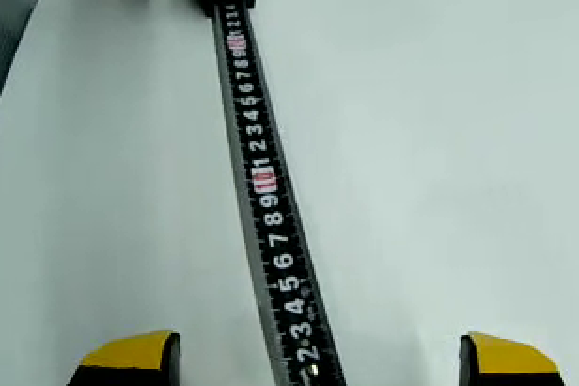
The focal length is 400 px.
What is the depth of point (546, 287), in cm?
15.8
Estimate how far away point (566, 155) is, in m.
0.20
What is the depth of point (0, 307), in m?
0.15
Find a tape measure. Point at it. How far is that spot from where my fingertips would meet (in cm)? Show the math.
Where the fingertips would meet: pixel (331, 324), depth ≈ 12.5 cm
Tape measure: pixel (297, 328), depth ≈ 14.3 cm
Forward = object depth − fingertip depth = 14.3 − 12.5 = 1.8 cm
Right of the fingertips ≈ -1.3 cm
Down from the fingertips ≈ 1.1 cm
Distance = √(forward² + right² + down²) = √(1.8² + (-1.3)² + 1.1²) = 2.5 cm
